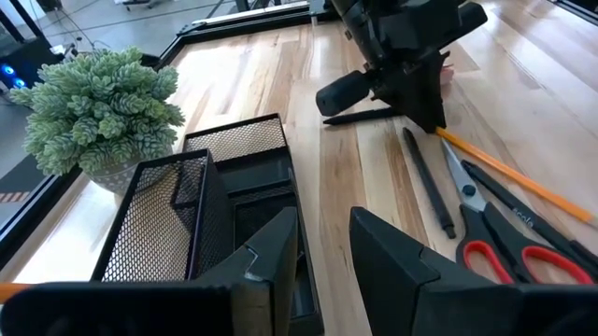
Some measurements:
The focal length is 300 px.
How much farther forward along the approach axis is the orange pencil at [572, 208] than the fingertips? Reply in plain English. Still 11 cm.
Looking through the wrist camera, do I go up or down to face the scissors head-on? Reply in plain English. Down.
Report the distance the scissors lies ahead of the fingertips along the gripper's heading. Reply in plain English. Approx. 10 cm.
Left of the end effector or right of it, where's the scissors? Reply in plain English. Going by the photo, right.
sideways offset the orange pencil at [572, 208] vs gripper
Reply in plain English. It's 20 cm right.
